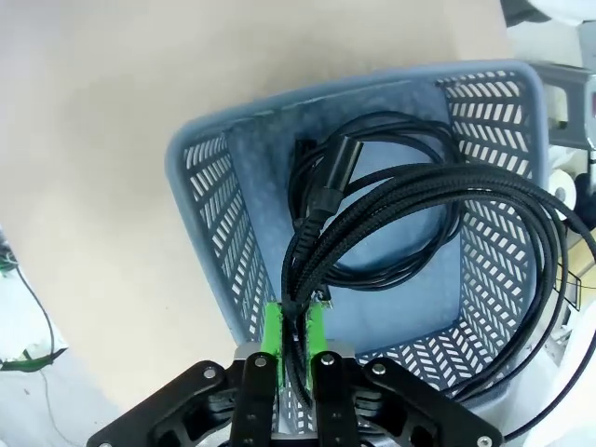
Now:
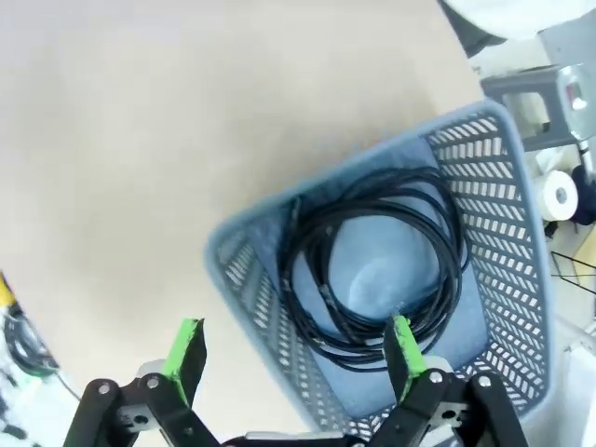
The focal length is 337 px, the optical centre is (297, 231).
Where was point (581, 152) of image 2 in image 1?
[590, 161]
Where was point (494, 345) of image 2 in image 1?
[463, 324]
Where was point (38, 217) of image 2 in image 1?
[18, 103]
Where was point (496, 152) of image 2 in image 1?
[516, 120]
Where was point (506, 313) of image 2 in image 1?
[484, 294]
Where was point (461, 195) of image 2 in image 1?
[467, 157]
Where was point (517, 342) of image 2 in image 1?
[488, 328]
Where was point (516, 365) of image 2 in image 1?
[481, 352]
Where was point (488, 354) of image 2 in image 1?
[455, 331]
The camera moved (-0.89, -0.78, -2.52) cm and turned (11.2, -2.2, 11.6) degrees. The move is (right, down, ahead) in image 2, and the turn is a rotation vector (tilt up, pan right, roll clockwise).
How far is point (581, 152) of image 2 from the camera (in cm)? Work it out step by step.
In image 1: (590, 161)
Lens distortion: too large to triangulate
Estimated depth ≈ 122.3 cm
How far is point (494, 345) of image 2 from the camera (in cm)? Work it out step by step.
In image 1: (463, 324)
Lens distortion: too large to triangulate
Estimated depth ≈ 34.5 cm
